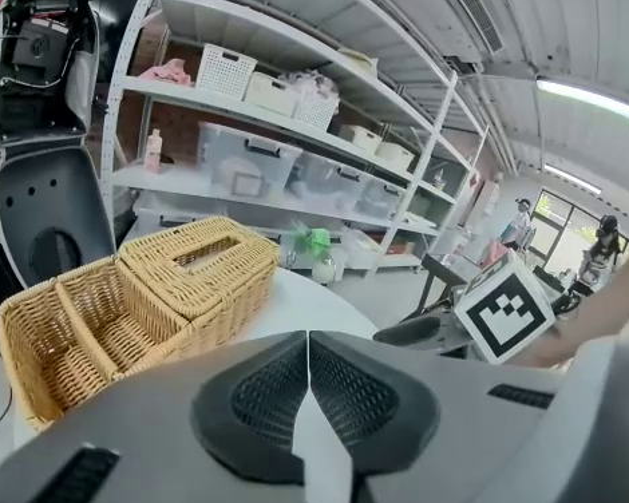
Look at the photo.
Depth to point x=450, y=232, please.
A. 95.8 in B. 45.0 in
A.
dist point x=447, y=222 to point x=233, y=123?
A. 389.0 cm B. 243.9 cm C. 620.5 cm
B.
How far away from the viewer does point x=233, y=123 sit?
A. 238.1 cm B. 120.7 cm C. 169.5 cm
B.
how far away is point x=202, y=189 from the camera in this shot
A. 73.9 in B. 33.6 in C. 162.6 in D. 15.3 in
B.
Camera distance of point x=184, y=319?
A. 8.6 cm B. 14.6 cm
B.
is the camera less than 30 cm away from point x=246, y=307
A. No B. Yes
B.
